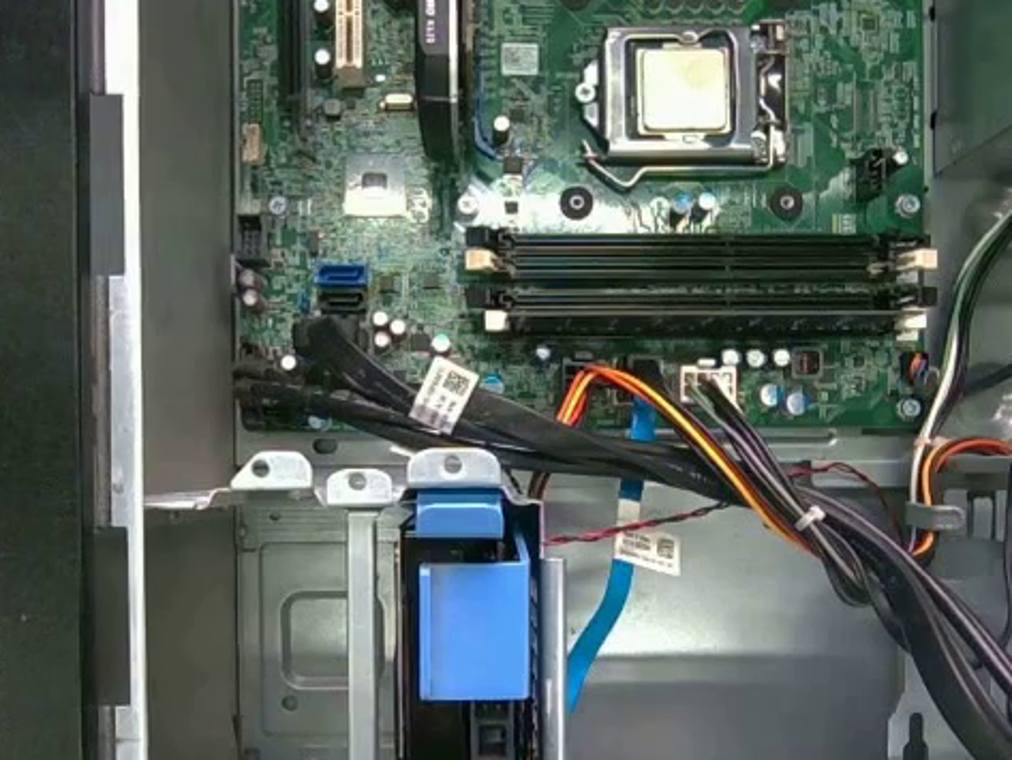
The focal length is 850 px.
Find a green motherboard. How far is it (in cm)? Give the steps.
Location: (343, 189)
Opposite edges: (236, 195), (925, 195)
Span in the image = 925 - 236 = 689 px
True span ~ 24.7 cm
Depth = focal length * true span / span in the image = 850 * 24.7 / 689 = 30.5 cm
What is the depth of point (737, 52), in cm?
29.7
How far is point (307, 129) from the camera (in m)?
0.30
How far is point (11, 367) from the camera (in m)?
0.14
